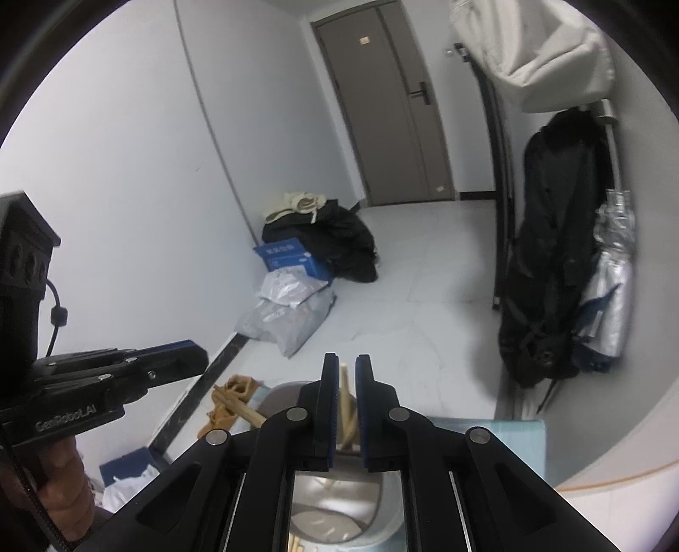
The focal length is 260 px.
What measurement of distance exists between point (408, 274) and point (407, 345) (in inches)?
19.46

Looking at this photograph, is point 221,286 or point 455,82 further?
point 455,82

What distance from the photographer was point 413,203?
2.27 metres

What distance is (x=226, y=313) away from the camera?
1.15 m

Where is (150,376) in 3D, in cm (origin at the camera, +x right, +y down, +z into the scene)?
(-10.2, 4.2, 10.2)

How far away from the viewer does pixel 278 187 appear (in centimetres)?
145.3

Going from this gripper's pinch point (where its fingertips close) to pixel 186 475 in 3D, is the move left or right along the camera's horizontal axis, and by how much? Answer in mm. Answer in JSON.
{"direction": "left", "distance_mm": 44}

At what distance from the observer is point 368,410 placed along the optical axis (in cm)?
8.1

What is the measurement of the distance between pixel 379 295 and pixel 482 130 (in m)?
1.67

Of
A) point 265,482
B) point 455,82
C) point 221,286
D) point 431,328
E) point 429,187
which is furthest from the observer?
point 429,187

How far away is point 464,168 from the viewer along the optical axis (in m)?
1.90

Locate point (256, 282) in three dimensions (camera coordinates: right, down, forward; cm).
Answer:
(-47.6, -6.6, 132.5)

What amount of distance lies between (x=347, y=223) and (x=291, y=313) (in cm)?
50.5

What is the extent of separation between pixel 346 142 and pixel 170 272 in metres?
1.93

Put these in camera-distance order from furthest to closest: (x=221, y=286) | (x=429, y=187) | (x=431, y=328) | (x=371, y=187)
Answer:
(x=371, y=187)
(x=429, y=187)
(x=221, y=286)
(x=431, y=328)

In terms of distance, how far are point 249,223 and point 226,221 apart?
155mm

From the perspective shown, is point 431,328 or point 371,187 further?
point 371,187

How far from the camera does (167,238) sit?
0.86 m

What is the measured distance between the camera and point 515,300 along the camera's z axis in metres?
0.33

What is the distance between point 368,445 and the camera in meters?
0.07

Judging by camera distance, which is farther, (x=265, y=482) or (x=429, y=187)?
(x=429, y=187)

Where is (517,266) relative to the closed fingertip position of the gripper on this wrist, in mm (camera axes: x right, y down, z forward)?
(228, -74, 166)

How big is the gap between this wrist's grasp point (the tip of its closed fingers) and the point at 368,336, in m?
0.95

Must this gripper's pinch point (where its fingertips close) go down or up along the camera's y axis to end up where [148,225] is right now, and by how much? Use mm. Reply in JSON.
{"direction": "up", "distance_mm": 306}

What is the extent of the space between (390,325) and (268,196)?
3.232 feet

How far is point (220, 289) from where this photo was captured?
112.5cm

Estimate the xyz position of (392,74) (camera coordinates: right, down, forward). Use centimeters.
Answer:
(38.6, -182.9, 158.3)
